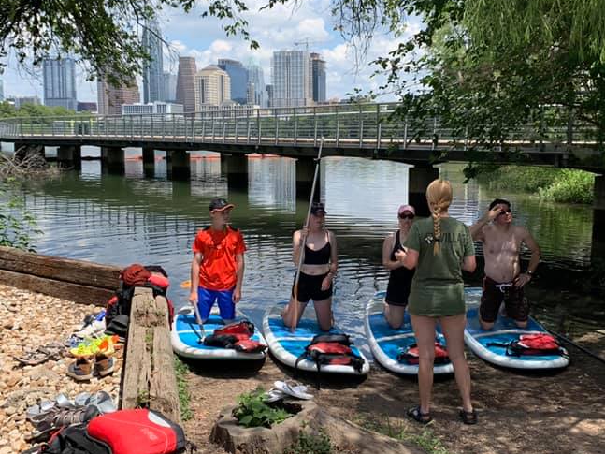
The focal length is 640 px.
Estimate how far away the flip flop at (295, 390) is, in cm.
472.3
